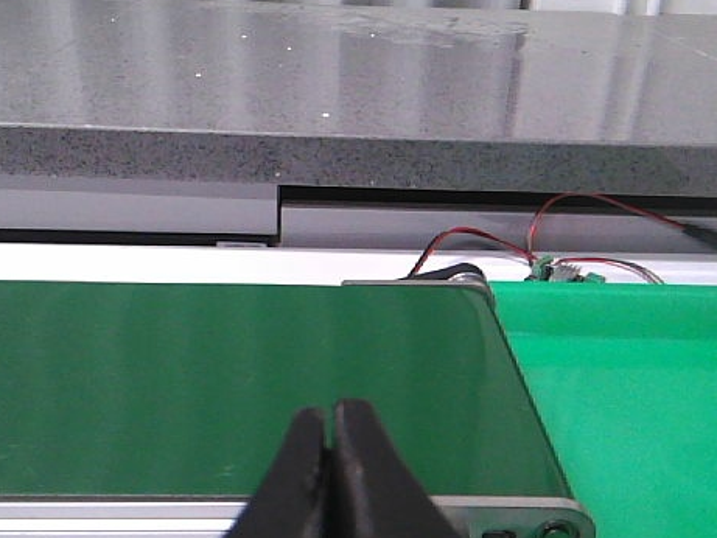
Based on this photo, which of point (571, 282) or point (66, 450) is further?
point (571, 282)

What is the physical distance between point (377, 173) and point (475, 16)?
565 mm

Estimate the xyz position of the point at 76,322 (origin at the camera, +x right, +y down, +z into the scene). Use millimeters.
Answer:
(-132, 25, 355)

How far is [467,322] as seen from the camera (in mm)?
373

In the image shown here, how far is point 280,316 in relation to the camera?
369 mm

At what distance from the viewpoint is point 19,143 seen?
0.53 metres

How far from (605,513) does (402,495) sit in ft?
0.99

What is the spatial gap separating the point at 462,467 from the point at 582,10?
0.97 metres

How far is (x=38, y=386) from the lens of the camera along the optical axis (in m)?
0.31

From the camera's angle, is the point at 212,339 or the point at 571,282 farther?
the point at 571,282

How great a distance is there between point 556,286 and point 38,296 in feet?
1.00

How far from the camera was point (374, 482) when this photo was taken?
0.289 feet

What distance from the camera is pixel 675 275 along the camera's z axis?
0.58 metres

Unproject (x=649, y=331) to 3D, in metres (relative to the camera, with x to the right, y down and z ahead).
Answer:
(0.181, 0.039, 0.490)

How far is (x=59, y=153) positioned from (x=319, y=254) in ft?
0.66

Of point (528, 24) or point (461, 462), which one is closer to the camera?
point (461, 462)

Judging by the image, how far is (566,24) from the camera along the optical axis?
3.288ft

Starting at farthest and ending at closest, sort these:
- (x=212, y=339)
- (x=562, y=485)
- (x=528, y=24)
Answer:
(x=528, y=24) → (x=212, y=339) → (x=562, y=485)

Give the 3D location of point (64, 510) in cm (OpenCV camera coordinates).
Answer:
(-10.0, 8.2, 25.9)

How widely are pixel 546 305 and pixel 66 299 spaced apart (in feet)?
0.93

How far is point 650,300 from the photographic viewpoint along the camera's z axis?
48.5 centimetres

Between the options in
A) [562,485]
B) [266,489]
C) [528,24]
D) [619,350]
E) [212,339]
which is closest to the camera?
[266,489]

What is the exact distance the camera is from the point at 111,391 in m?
0.31
